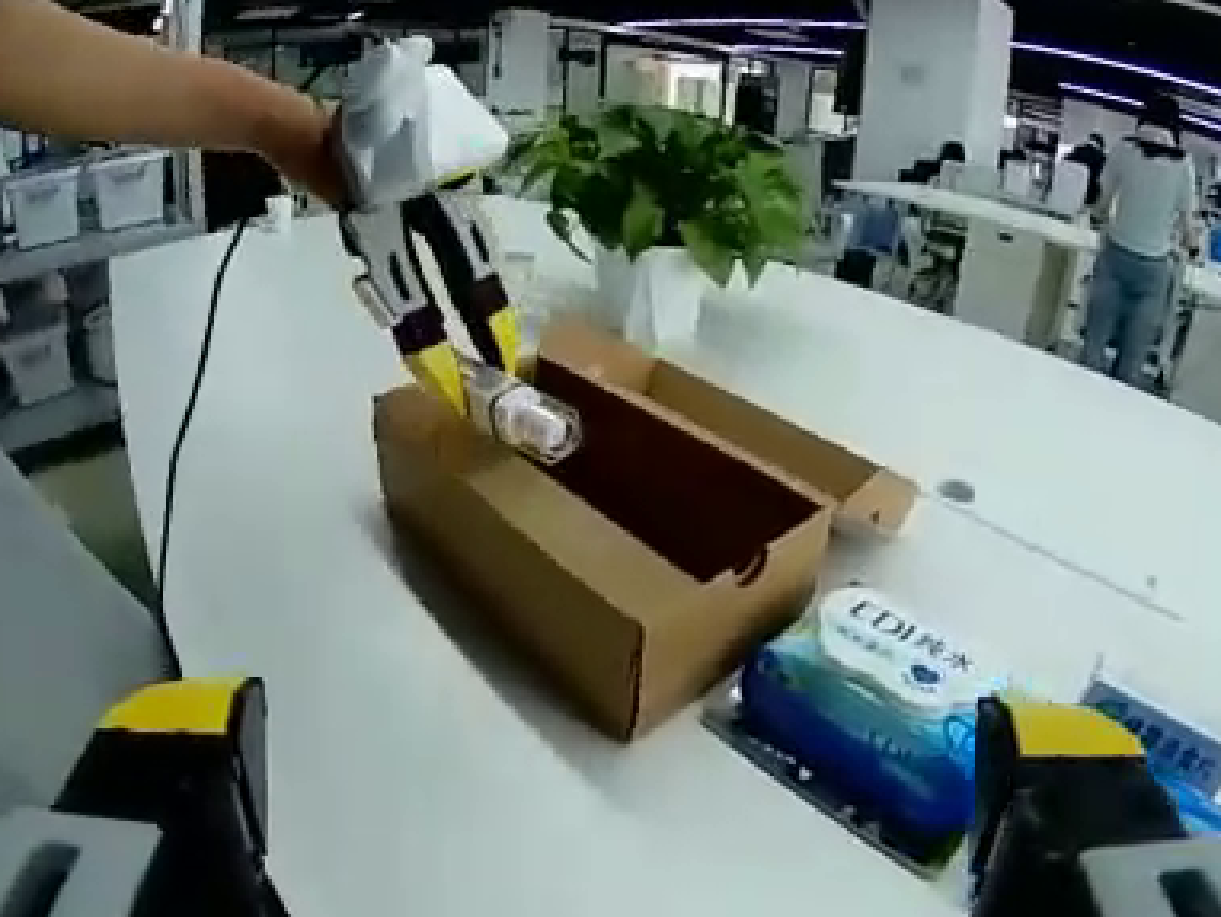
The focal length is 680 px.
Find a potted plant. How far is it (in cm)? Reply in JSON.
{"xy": [688, 199], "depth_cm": 77.9}
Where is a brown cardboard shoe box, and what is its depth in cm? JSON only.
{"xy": [637, 560], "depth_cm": 46.2}
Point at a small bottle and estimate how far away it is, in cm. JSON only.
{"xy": [509, 407], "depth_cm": 35.8}
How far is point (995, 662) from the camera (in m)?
0.29
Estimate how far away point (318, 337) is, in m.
0.82
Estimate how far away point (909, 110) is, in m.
4.95
